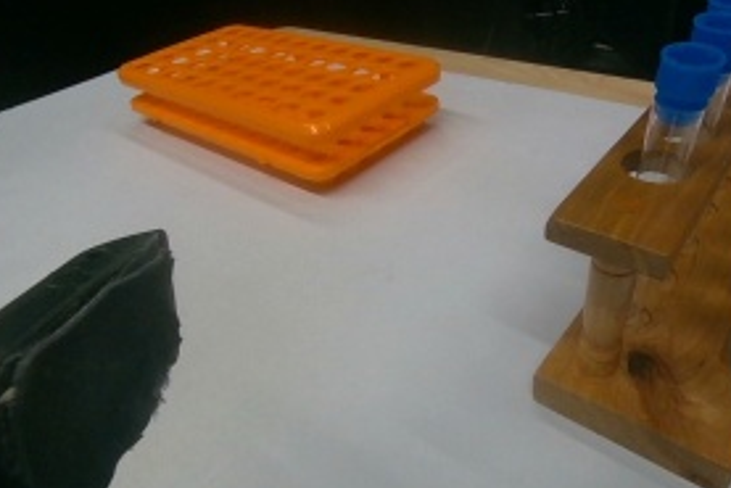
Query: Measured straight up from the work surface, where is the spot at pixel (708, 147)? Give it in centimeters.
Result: 8.5 cm
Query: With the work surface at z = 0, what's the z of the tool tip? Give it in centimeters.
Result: 11.3 cm
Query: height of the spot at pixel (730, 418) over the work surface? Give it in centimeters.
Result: 1.5 cm
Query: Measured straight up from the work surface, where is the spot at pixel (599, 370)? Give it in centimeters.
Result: 1.8 cm
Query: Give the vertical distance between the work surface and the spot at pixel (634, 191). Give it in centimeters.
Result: 8.5 cm
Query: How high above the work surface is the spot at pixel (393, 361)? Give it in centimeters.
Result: 0.0 cm
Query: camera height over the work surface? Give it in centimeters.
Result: 18.3 cm
